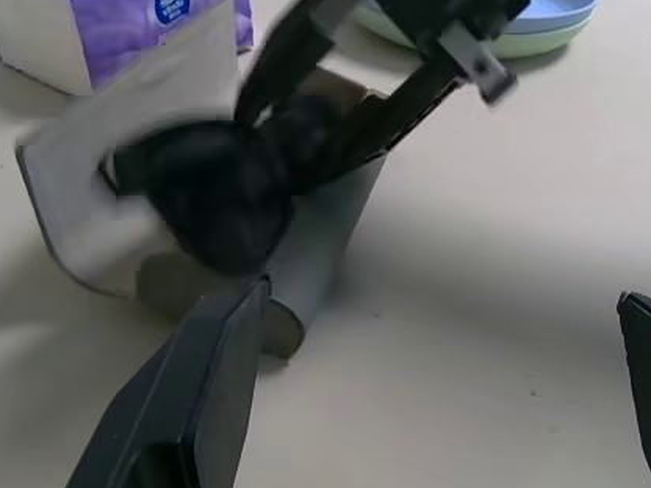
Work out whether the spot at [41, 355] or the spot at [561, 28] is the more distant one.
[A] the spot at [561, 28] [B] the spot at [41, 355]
[A]

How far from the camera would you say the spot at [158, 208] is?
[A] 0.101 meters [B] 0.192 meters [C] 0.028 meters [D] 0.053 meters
[B]

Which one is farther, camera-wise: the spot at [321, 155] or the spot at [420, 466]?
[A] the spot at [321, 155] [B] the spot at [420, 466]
[A]

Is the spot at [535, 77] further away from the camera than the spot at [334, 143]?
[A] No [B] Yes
[B]

